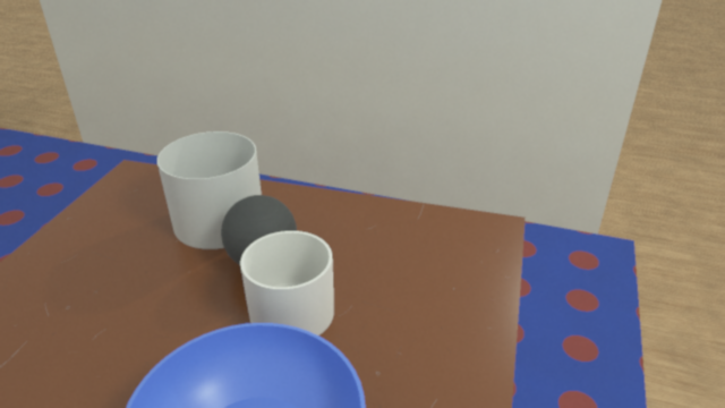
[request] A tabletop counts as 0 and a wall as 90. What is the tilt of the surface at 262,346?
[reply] 66°
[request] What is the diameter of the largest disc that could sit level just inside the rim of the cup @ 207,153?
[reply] 8.8 cm
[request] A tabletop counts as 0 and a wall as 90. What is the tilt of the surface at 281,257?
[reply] 90°
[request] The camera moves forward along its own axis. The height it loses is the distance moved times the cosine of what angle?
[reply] 56°
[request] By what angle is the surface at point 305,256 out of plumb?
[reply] 0°
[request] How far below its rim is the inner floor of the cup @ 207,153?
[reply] 7.2 cm
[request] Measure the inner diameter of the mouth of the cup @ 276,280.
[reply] 6.6 cm
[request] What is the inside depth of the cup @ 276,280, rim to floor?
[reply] 5.3 cm
